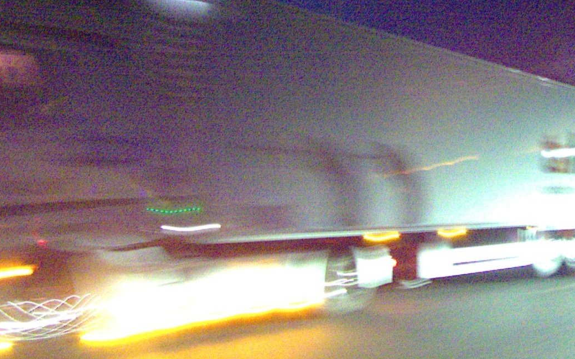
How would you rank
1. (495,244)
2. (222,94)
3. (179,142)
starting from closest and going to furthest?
1. (179,142)
2. (222,94)
3. (495,244)

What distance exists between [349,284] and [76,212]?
3.90 m

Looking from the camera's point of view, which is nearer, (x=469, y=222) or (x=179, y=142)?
(x=179, y=142)

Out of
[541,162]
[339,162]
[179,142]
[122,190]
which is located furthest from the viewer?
[541,162]

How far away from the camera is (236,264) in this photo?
258 inches

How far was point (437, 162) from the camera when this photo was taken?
8.67 meters

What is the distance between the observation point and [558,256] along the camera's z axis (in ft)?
36.4

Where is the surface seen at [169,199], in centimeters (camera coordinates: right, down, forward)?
(-128, 21, 615)

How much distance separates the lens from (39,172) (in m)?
5.41

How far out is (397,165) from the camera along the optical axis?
26.6ft

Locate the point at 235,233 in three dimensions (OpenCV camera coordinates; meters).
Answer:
(-0.60, 0.61, 6.50)

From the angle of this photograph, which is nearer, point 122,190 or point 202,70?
point 122,190

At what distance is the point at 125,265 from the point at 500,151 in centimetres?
690

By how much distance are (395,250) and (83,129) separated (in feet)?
18.7

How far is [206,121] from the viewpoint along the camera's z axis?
6.75 metres

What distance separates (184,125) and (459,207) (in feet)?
16.0

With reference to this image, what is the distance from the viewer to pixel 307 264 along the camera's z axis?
23.5 ft

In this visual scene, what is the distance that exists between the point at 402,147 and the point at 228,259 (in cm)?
325

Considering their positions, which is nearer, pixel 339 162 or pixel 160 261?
pixel 160 261

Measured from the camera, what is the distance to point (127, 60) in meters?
5.94

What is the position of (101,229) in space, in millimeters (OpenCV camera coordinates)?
(-1855, 485, 5693)

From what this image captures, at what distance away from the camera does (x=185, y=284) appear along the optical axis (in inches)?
243

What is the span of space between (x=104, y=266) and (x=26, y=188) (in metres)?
1.01
